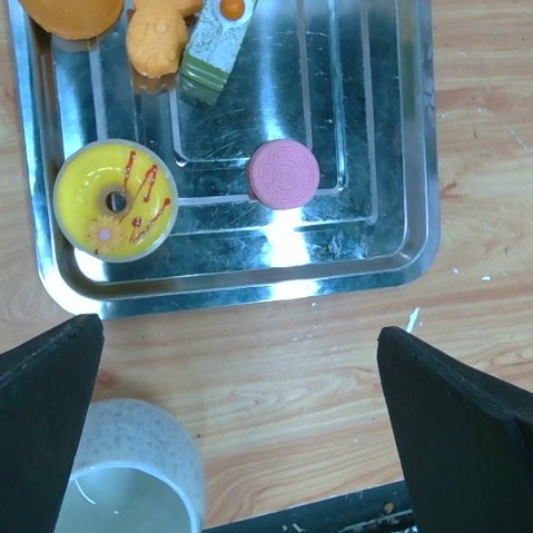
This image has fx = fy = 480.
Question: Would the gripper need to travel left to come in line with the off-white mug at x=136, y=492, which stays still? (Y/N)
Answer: Y.

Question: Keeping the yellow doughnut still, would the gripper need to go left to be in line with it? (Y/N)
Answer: Y.

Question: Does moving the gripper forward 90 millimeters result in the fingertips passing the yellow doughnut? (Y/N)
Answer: N.

